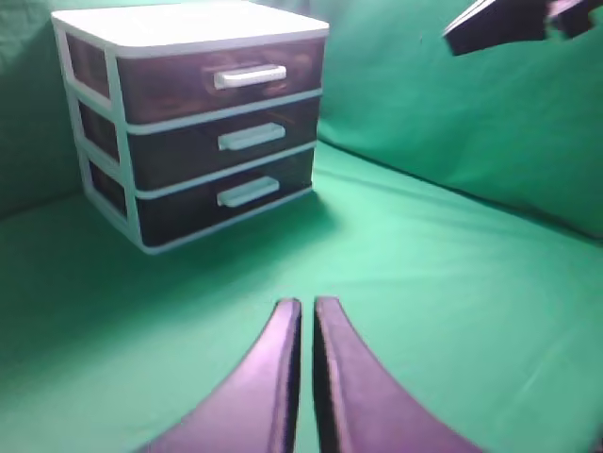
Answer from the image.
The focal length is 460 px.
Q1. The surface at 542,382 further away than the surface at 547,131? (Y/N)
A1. N.

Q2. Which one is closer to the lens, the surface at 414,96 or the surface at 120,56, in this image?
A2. The surface at 120,56.

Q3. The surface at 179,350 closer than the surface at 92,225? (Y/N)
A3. Y.

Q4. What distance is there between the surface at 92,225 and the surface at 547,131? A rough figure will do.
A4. Approximately 74 centimeters.

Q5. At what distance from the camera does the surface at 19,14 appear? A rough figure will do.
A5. Approximately 63 centimeters.

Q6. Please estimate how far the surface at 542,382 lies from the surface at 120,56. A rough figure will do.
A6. Approximately 60 centimeters.

